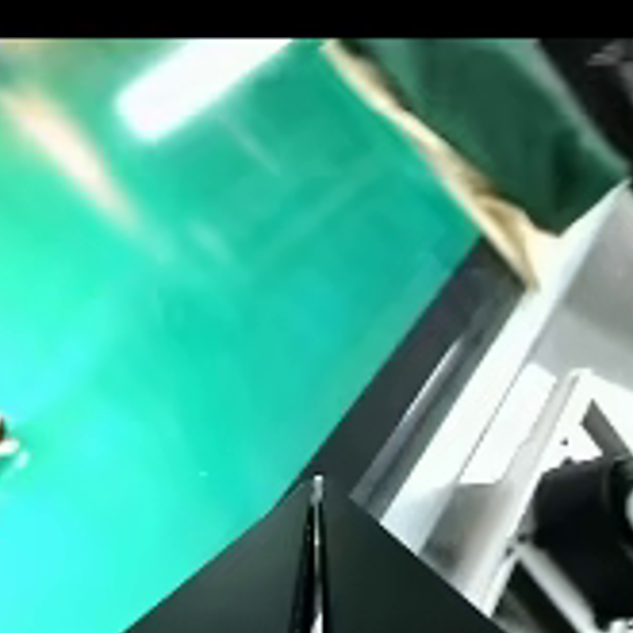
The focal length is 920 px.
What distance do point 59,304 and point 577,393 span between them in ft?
1.730

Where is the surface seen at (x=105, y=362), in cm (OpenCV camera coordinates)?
(-13.2, 2.9, 57.7)

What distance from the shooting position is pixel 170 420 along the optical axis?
1.953 feet

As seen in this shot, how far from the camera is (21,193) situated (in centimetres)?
57.9

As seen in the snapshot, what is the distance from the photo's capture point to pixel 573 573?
76.1 centimetres

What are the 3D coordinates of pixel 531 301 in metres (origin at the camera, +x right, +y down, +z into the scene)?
(0.211, -0.015, 0.910)

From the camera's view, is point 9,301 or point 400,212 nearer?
point 9,301

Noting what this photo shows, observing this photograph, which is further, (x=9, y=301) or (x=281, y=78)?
(x=281, y=78)

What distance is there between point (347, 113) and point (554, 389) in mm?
331

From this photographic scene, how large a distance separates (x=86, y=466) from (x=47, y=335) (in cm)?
8.2

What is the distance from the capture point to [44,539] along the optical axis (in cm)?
51.2

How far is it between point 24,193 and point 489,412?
17.12 inches

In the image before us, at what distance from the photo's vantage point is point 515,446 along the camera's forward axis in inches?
32.49

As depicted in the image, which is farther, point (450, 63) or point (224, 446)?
point (450, 63)

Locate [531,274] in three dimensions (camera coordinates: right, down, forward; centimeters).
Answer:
(21.4, -4.2, 92.6)

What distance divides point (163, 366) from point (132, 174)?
0.454 feet

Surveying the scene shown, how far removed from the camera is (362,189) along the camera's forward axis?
0.800 meters

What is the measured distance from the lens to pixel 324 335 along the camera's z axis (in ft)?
2.342

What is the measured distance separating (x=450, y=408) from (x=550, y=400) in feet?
0.503

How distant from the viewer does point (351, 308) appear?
0.743 m

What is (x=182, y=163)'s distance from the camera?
0.676m
